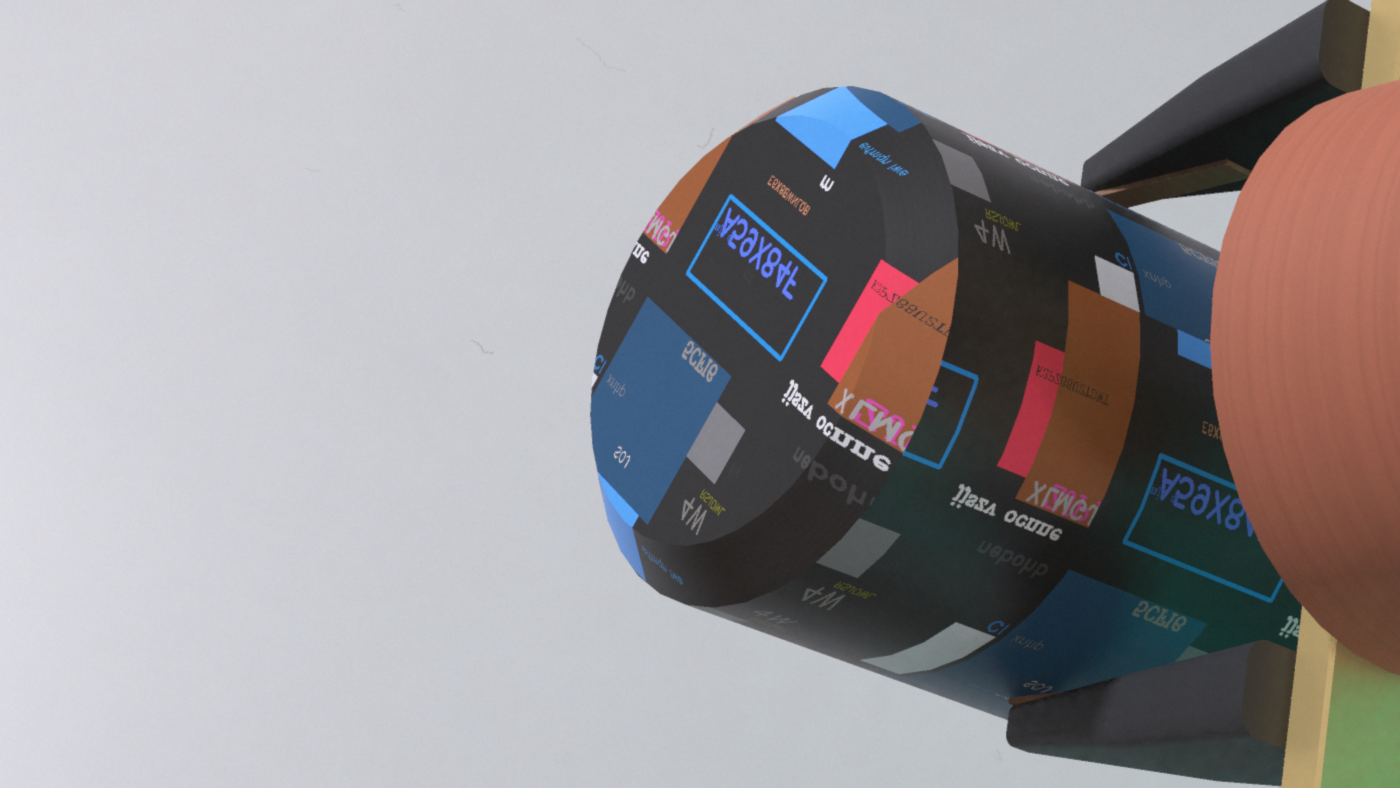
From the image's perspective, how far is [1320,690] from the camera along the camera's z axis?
0.459 meters

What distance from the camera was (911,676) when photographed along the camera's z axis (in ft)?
1.664

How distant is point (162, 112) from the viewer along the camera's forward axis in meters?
1.396

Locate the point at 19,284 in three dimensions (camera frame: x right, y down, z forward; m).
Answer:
(-0.230, -0.037, 1.370)

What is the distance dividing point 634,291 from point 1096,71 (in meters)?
0.914

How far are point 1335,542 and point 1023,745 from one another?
0.071m

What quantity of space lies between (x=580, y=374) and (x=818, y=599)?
88.0cm

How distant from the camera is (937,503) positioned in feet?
1.563

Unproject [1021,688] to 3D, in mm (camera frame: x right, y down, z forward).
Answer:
(40, 37, 507)

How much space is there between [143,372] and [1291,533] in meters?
0.944

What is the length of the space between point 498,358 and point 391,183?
75mm

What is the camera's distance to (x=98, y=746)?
4.291 ft

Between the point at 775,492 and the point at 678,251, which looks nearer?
the point at 775,492

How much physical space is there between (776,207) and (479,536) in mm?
850

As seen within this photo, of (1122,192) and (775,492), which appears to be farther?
(1122,192)

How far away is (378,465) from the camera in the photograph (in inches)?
53.05

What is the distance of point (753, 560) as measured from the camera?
1.579 ft

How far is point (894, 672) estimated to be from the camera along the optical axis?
0.507m

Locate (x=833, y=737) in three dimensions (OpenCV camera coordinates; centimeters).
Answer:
(4.3, 11.1, 131.4)

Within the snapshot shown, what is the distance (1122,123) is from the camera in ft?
4.600
